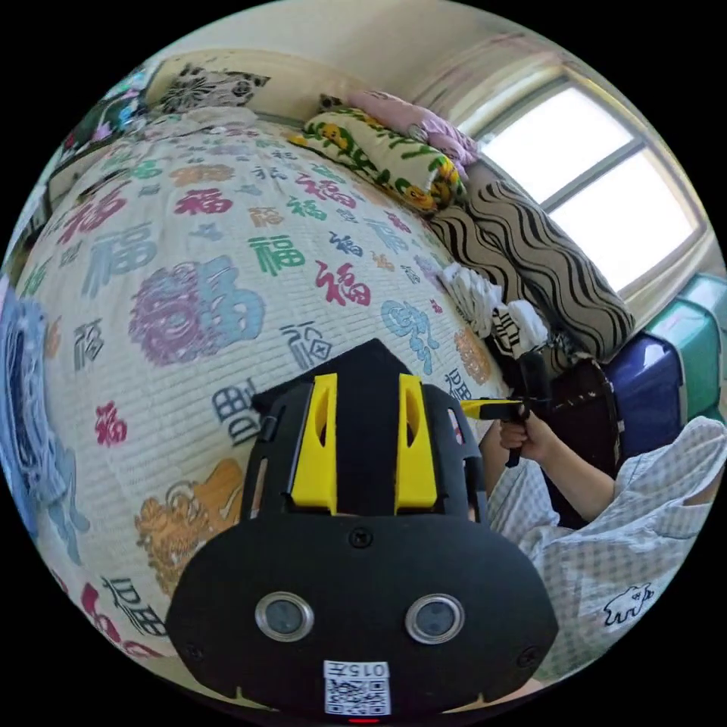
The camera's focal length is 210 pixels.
camera depth of the surface at x=498, y=512 = 309 mm
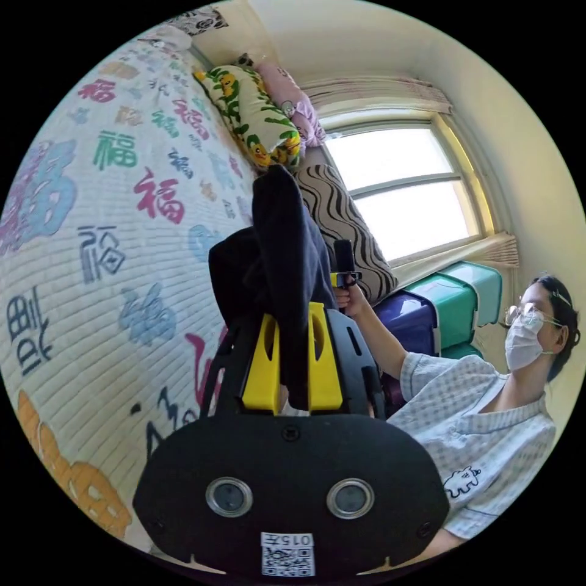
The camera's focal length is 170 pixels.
camera depth of the surface at x=156, y=227 = 189 mm
